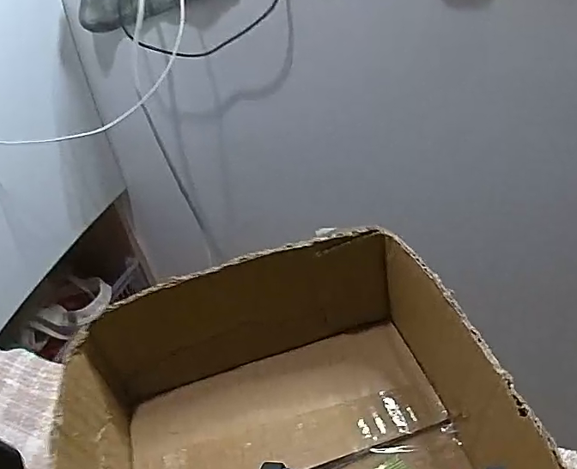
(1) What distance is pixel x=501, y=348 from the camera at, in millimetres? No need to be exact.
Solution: About 669 mm
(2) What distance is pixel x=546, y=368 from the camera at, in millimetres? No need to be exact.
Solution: About 658 mm
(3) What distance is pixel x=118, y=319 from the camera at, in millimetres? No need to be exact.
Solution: About 248 mm
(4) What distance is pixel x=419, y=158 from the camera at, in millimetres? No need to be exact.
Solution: About 567 mm
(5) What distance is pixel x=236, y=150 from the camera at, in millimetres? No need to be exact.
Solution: About 664 mm
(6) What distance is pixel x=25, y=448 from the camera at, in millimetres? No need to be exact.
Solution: About 266 mm
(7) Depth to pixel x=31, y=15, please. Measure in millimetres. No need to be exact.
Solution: About 575 mm
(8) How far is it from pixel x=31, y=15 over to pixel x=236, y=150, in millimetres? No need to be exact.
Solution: About 333 mm
